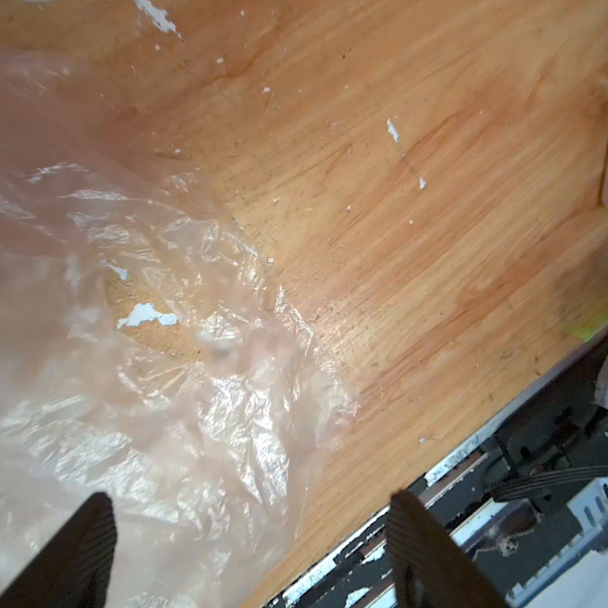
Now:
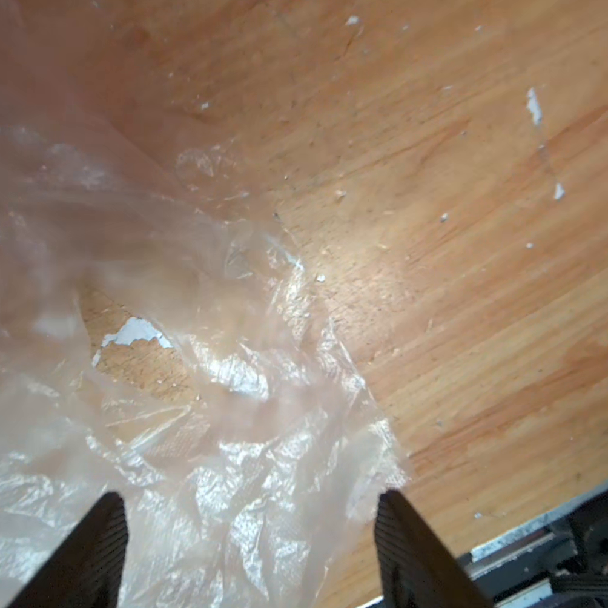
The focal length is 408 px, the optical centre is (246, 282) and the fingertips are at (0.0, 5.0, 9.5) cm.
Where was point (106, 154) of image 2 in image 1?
[115, 181]
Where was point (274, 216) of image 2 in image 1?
[231, 219]
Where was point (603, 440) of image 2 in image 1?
[501, 364]
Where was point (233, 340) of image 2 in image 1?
[213, 302]
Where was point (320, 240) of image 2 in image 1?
[266, 232]
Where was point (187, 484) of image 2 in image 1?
[191, 412]
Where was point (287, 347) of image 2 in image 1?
[253, 308]
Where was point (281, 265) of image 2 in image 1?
[241, 251]
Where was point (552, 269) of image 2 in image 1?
[431, 237]
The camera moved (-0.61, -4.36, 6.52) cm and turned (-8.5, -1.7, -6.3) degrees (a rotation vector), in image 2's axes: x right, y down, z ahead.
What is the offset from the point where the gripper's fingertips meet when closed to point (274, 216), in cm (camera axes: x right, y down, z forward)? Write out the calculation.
Match in image 1: (231, 219)
Lens distortion: small
Without the rotation = (231, 219) rotated by (8.5, 1.7, 6.3) degrees = (253, 155)
Disparity in y = 155 - 216 = -61 px
Pixels from centre = 155 - 282 = -127 px
Depth = (focal length · move down - pixels from centre · move ahead) / disparity = (408 · (-4.36) - (-127) · 6.52) / (-61) = (-1778.88 - (-828.04)) / (-61) = -950.84 / (-61) = 15.6 cm
Right of the camera = (x - centre x) · depth / focal length = (274 - 246) · 15.6 / 408 = 1.1 cm
Down from the camera = (y - centre y) · depth / focal length = (216 - 282) · 15.6 / 408 = -2.5 cm
Offset = (right, down, depth) - fingertips = (1.1, -2.5, 15.6) - (0.0, 5.0, 9.5) = (1.1, -7.5, 6.1) cm
Between the fingers? no
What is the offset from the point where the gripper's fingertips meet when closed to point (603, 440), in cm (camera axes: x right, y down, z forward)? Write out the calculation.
Match in image 1: (501, 364)
Lens distortion: small
Without the rotation = (501, 364) rotated by (8.5, 1.7, 6.3) degrees = (505, 331)
Disparity in y = 331 - 440 = -109 px
Pixels from centre = 331 - 282 = 49 px
Depth = (focal length · move down - pixels from centre · move ahead) / disparity = (408 · (-4.36) - 49 · 6.52) / (-109) = (-1778.88 - 319.48) / (-109) = -2098.36 / (-109) = 19.3 cm
Right of the camera ≈ 16.9 cm
Down from the camera ≈ 7.0 cm
Offset = (right, down, depth) - fingertips = (16.9, 7.0, 19.3) - (0.0, 5.0, 9.5) = (16.9, 2.0, 9.8) cm
Between the fingers? no
